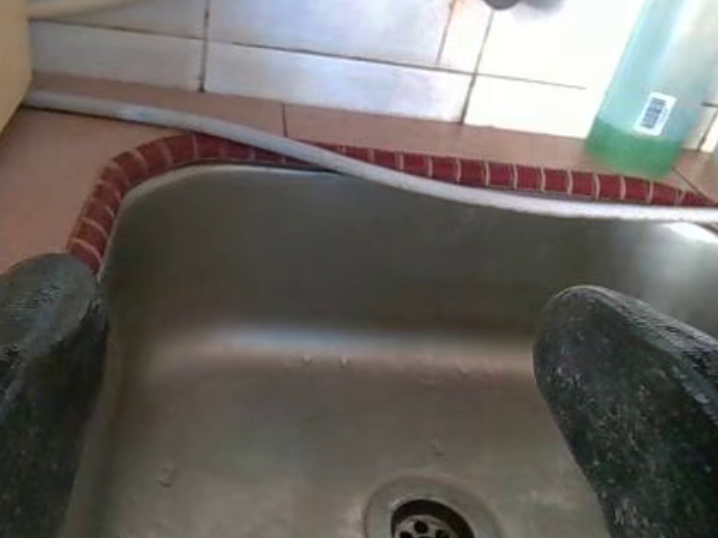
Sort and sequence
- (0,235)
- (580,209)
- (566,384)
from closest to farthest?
(566,384) < (0,235) < (580,209)

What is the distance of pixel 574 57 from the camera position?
51.6 centimetres

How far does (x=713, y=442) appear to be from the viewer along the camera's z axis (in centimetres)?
7.2

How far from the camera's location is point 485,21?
49.0cm

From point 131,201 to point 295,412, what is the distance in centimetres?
18.5

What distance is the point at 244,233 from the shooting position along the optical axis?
17.33 inches

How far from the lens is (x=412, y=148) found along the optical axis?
1.545 ft

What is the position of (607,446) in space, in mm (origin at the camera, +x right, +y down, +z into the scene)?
(31, 22, 89)

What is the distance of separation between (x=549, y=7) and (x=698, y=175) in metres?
0.165

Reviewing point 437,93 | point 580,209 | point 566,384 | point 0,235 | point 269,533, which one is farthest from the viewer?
point 437,93

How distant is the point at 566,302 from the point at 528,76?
0.449 metres

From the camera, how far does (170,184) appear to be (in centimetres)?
39.3

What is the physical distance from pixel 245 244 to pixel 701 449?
389 mm

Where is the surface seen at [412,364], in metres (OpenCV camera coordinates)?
(0.038, 0.070, 0.513)

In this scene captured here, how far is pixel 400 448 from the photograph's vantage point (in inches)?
18.43

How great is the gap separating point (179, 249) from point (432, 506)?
0.228 meters

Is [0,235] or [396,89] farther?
[396,89]

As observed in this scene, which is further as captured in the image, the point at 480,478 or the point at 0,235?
the point at 480,478

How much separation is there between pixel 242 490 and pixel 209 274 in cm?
13.8

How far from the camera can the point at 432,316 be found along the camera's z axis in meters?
0.504

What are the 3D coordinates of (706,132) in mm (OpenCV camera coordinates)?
(263, -104, 553)

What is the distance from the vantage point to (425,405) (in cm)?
50.0

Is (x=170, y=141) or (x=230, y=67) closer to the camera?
(x=170, y=141)
